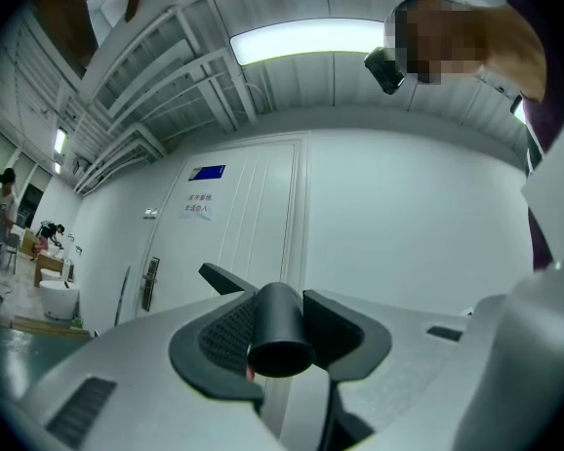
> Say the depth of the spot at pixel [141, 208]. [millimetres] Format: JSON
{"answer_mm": 1047}
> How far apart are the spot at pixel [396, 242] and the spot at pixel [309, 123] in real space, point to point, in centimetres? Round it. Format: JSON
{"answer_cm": 102}
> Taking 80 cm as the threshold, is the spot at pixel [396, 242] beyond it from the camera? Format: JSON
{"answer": false}
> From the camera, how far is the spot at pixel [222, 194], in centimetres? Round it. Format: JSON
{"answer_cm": 85}
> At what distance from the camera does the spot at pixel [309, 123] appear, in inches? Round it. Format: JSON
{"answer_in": 39}
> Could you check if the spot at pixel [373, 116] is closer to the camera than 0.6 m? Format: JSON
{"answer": false}
